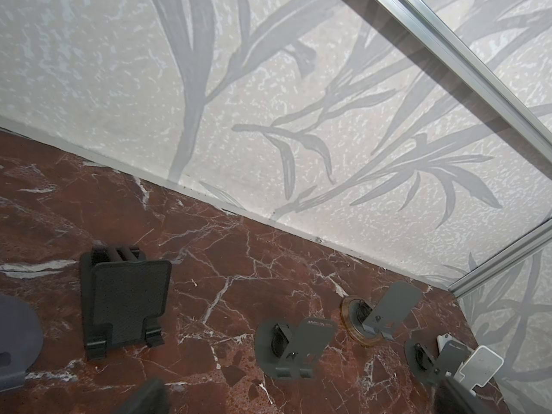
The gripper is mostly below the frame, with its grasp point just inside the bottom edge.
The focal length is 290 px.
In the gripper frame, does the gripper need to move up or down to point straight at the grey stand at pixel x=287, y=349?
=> Down
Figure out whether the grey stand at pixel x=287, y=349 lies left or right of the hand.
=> Left
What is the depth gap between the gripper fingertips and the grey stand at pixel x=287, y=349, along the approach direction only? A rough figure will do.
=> Approximately 20 cm
